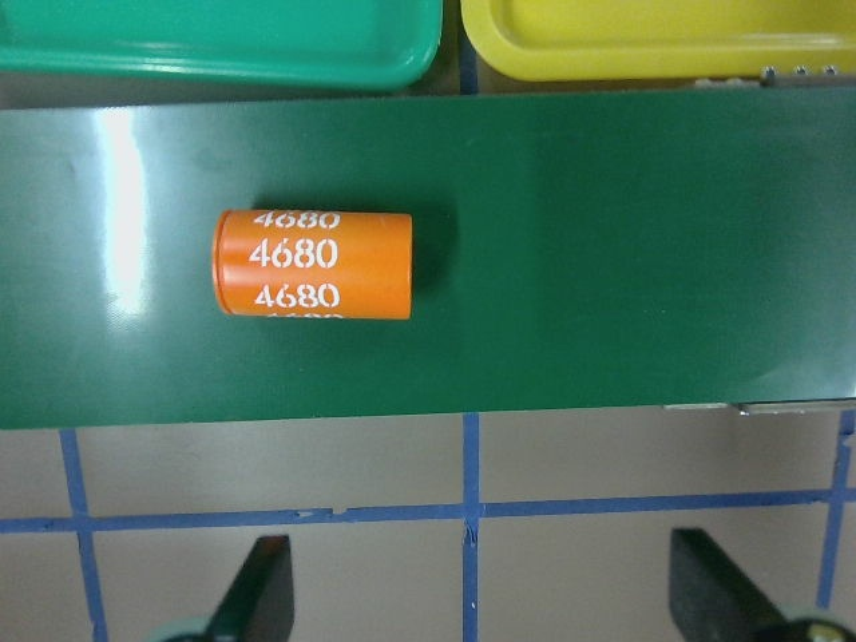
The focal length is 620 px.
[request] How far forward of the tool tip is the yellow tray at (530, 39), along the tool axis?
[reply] approx. 194 mm
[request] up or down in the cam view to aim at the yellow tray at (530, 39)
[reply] up
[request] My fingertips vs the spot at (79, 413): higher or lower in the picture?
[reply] lower
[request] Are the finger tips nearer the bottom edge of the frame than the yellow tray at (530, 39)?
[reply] yes
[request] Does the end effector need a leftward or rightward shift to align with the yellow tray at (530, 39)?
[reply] right
